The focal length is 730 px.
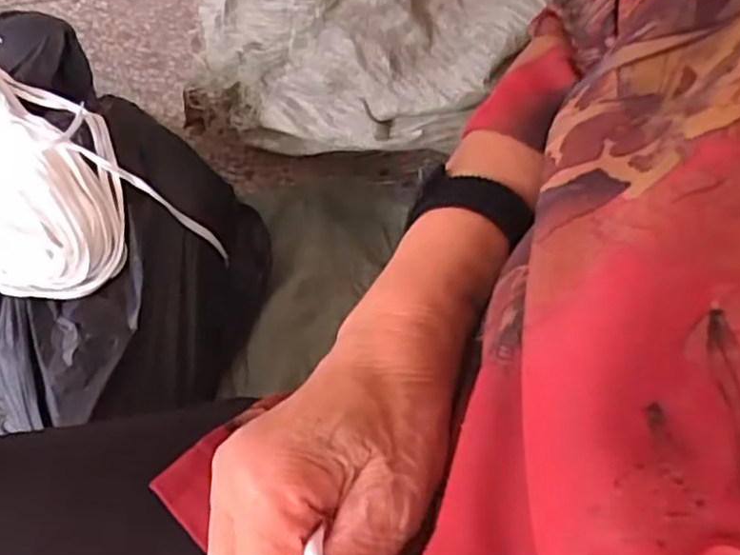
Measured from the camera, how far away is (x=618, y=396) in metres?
0.165

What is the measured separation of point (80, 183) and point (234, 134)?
270mm

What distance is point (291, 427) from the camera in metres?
0.247

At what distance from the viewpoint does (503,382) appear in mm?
218

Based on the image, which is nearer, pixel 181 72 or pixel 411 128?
pixel 411 128

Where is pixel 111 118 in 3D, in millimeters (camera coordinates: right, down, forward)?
(-288, -177, 766)

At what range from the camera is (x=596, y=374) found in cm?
16.9

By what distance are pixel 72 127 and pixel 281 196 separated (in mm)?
332

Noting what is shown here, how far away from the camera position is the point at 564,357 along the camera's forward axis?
17.8 centimetres

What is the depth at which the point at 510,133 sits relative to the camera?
347mm

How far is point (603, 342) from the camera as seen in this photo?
0.561 feet

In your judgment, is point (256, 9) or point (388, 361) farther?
point (256, 9)

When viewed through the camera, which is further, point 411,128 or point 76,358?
point 411,128

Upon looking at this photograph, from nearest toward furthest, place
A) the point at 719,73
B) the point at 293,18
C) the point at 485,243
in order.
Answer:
the point at 719,73, the point at 485,243, the point at 293,18

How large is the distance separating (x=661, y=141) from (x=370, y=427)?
0.126 m

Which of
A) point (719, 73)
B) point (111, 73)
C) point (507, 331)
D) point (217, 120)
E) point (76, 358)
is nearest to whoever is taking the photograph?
point (719, 73)

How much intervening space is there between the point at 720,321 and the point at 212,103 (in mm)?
816

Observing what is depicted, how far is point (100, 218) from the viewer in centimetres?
70.8

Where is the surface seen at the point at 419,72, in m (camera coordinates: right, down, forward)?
(0.051, -0.224, 0.792)

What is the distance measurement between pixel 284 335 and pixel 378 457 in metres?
0.646

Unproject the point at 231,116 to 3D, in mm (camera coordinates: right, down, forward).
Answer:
(-178, -206, 902)

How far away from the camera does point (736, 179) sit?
172 millimetres

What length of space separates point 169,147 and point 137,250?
161 mm
